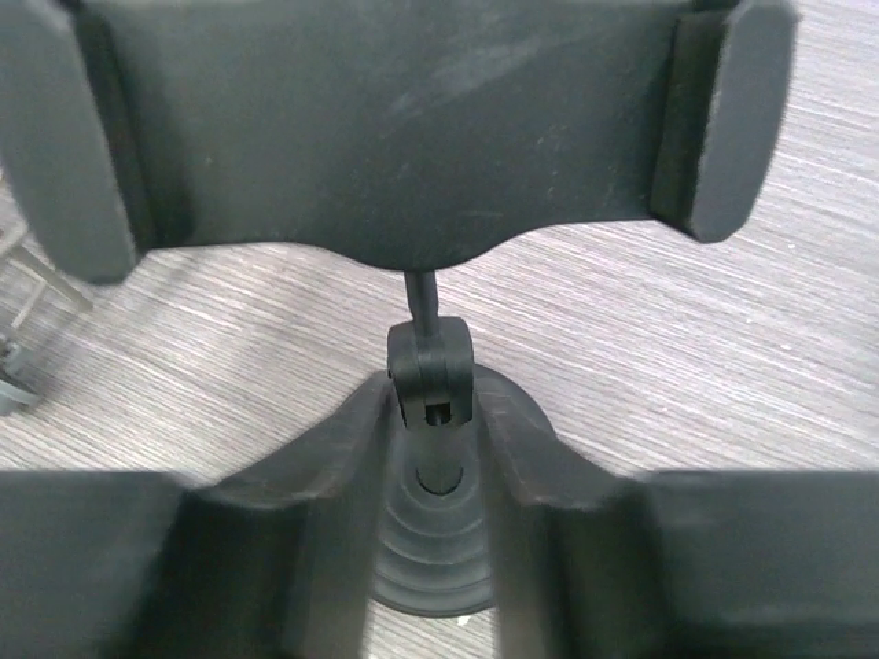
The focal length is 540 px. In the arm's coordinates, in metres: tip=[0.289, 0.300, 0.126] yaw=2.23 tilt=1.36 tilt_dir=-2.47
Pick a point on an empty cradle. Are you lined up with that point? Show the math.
Empty cradle: at (400, 124)
Going straight down, the gripper lands at: (431, 393)
Error right in the image ~ 0.001 m
Error up in the image ~ -0.003 m
Image right, in the arm's axes = (cos(yaw), sin(yaw)) = (cos(2.23), sin(2.23)) = (-0.612, 0.790)
Image up, in the arm's axes = (-sin(yaw), cos(yaw)) = (-0.790, -0.612)
Move = error right * image right + error up * image up = 0.001 * (-0.612, 0.790) + (-0.003) * (-0.790, -0.612) = (0.002, 0.003) m
Target = tip + move = (0.289, 0.300) + (0.002, 0.003) = (0.291, 0.303) m
Distance to move = sqrt(0.002**2 + 0.003**2) = 0.004 m
Lined up (within 0.02 m)? 0.004 < 0.02, so yes
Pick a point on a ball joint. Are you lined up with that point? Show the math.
Ball joint: at (433, 378)
Going straight down, the gripper lands at: (431, 393)
Error right in the image ~ 0.002 m
Error up in the image ~ -0.008 m, ignoring height (the point only appears above the landing spot because of the viewpoint)
Image right, in the arm's axes = (cos(yaw), sin(yaw)) = (cos(2.23), sin(2.23)) = (-0.612, 0.790)
Image up, in the arm's axes = (-sin(yaw), cos(yaw)) = (-0.790, -0.612)
Move = error right * image right + error up * image up = 0.002 * (-0.612, 0.790) + (-0.008) * (-0.790, -0.612) = (0.005, 0.006) m
Target = tip + move = (0.289, 0.300) + (0.005, 0.006) = (0.294, 0.306) m
Distance to move = sqrt(0.005**2 + 0.006**2) = 0.008 m
Lined up (within 0.02 m)? 0.008 < 0.02, so yes
